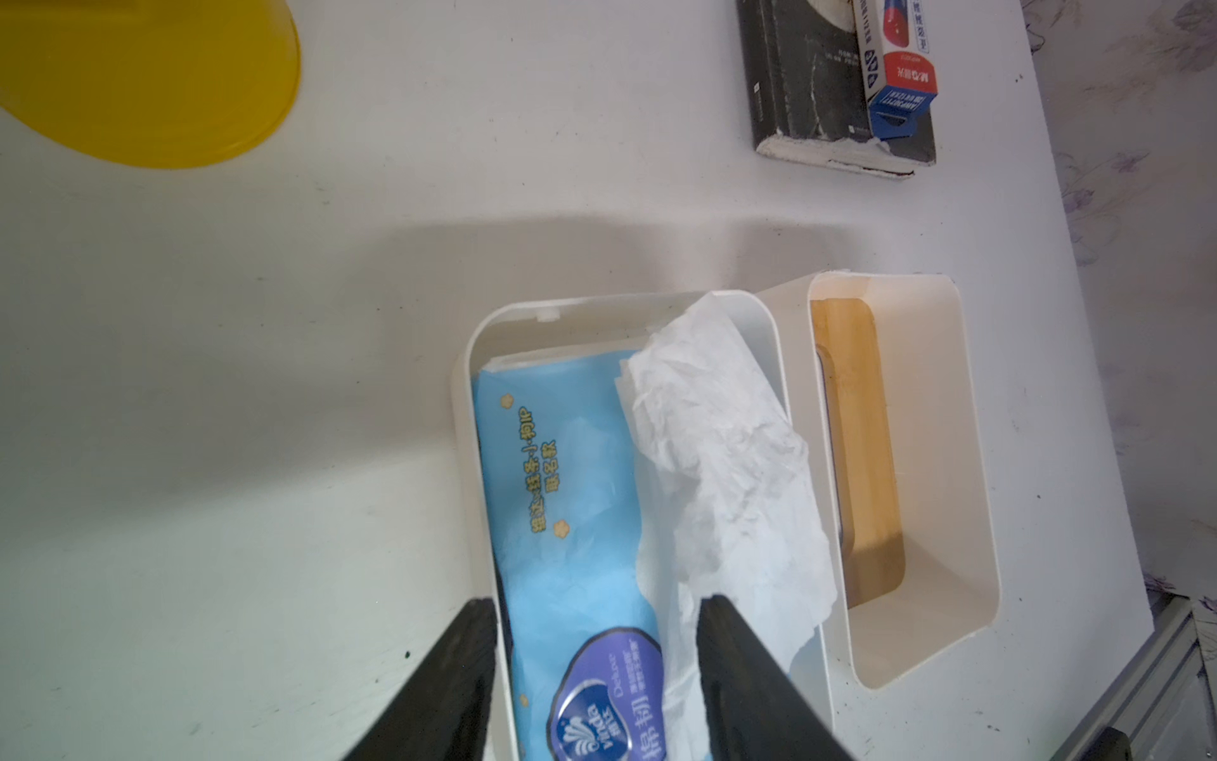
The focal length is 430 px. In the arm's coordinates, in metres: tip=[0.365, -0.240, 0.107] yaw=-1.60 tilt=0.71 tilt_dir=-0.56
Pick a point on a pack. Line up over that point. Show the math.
Pack: pixel (565, 493)
Where the gripper would land: (552, 570)
Offset right in the picture ~ 0.003 m
Offset up in the picture ~ 0.021 m
Picture right, in the arm's axes = (cos(yaw), sin(yaw)) = (cos(-1.60), sin(-1.60)) = (-0.029, -1.000)
Picture up, in the arm's axes = (-sin(yaw), cos(yaw)) = (1.000, -0.029)
Move = offset right * picture right + offset up * picture up = 0.003 * (-0.029, -1.000) + 0.021 * (1.000, -0.029) = (0.021, -0.004) m
New position = tip + move = (0.365, -0.240) + (0.021, -0.004) = (0.386, -0.244) m
Length of the move = sqrt(0.021**2 + (-0.004)**2) = 0.021 m
Already lined up (within 0.02 m)? 0.021 >= 0.02, so no
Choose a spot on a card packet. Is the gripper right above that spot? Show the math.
Card packet: pixel (899, 65)
Where the gripper would land: (552, 570)
Offset right in the picture ~ 0.226 m
Offset up in the picture ~ 0.251 m
Picture right, in the arm's axes = (cos(yaw), sin(yaw)) = (cos(-1.60), sin(-1.60)) = (-0.029, -1.000)
Picture up, in the arm's axes = (-sin(yaw), cos(yaw)) = (1.000, -0.029)
Move = offset right * picture right + offset up * picture up = 0.226 * (-0.029, -1.000) + 0.251 * (1.000, -0.029) = (0.244, -0.233) m
New position = tip + move = (0.365, -0.240) + (0.244, -0.233) = (0.609, -0.473) m
Length of the move = sqrt(0.244**2 + (-0.233)**2) = 0.337 m
Lined up (within 0.02 m)? 0.337 >= 0.02, so no
